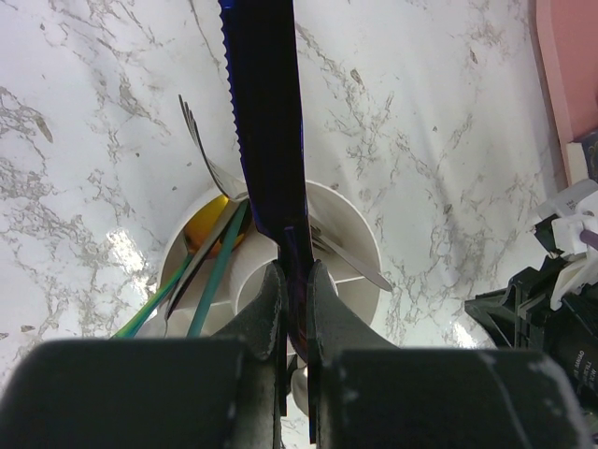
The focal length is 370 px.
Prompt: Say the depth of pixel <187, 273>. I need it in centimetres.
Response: 22.7 centimetres or so.

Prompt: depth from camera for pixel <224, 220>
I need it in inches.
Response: I'd estimate 10.0 inches.

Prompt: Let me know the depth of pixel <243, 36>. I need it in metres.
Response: Close to 0.089 metres.

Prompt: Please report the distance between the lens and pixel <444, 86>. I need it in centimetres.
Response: Somewhere near 35.4 centimetres.

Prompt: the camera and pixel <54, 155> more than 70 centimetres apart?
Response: no

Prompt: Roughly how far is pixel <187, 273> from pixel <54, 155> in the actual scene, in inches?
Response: Just about 5.7 inches.

